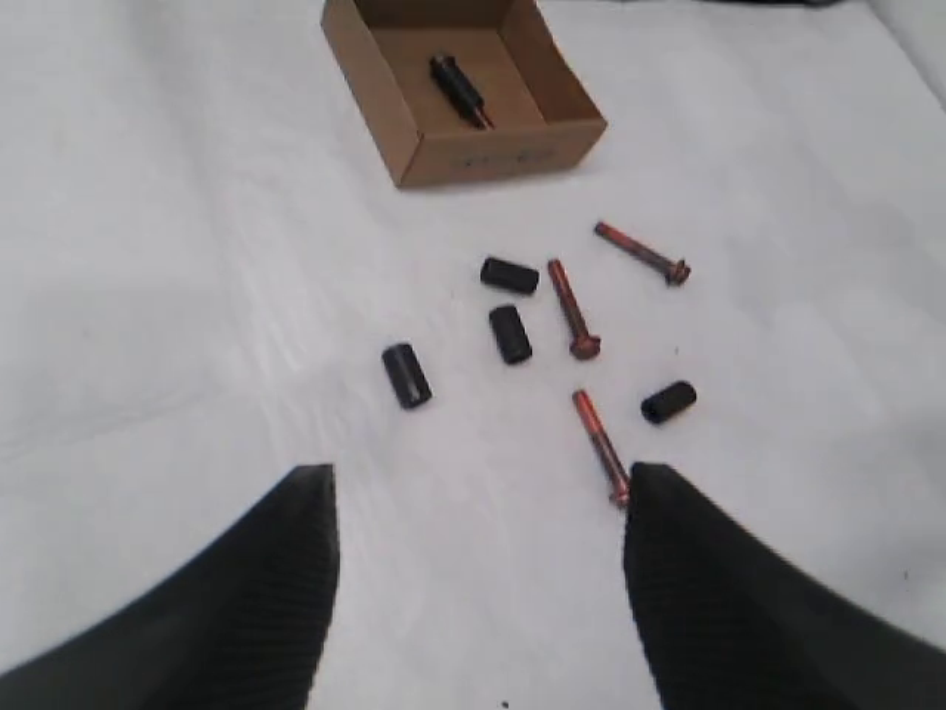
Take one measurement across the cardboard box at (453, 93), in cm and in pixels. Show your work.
Real size ≈ 15.7 cm
Endpoints: (354, 93), (584, 93)
Size in pixels = 584 − 354 = 230 px
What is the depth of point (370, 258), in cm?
42.7
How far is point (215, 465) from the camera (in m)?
0.34
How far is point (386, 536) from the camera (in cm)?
35.3
